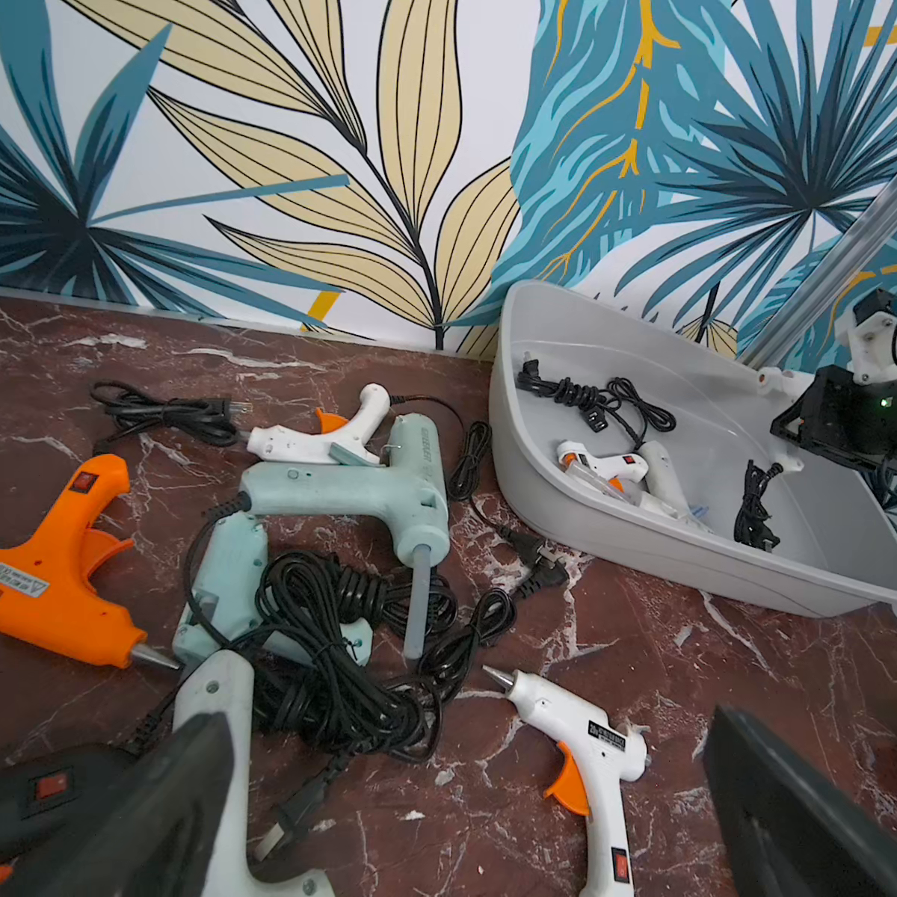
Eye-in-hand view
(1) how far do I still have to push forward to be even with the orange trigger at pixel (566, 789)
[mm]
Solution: 134 mm
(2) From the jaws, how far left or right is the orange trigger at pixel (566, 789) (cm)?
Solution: right: 6.4 cm
